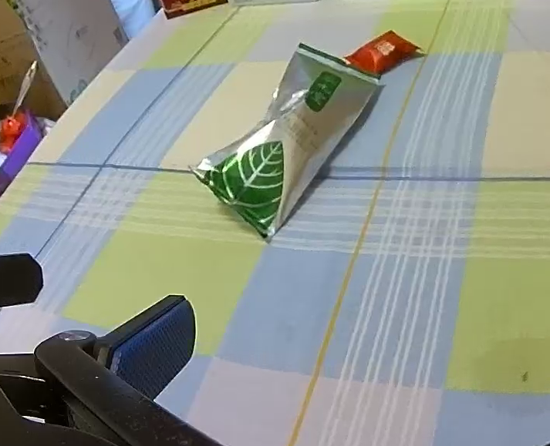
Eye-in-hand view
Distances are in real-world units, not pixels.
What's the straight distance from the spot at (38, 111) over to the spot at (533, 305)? 129.4 cm
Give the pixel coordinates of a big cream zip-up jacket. I don't see a big cream zip-up jacket.
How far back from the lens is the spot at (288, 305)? 38.1 cm
